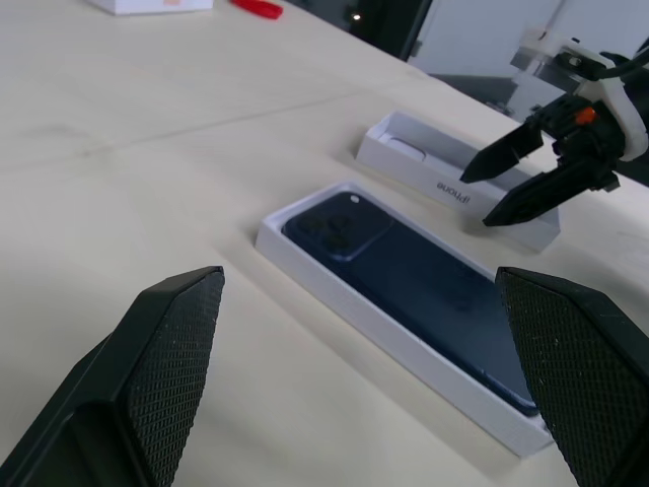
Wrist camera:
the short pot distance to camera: not in this picture
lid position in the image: x=447, y=176
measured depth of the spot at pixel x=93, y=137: 0.262 m
